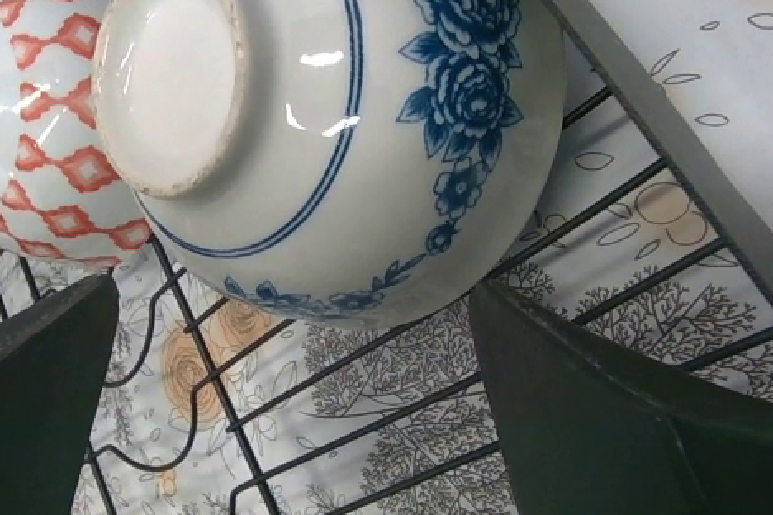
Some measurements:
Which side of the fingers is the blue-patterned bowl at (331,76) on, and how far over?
Measured sideways from the fingers, the position of the blue-patterned bowl at (331,76) is 0.7 cm right.
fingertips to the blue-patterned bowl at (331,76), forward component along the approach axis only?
Projected onto the approach axis, the distance from the fingertips to the blue-patterned bowl at (331,76) comes to 0.8 cm.
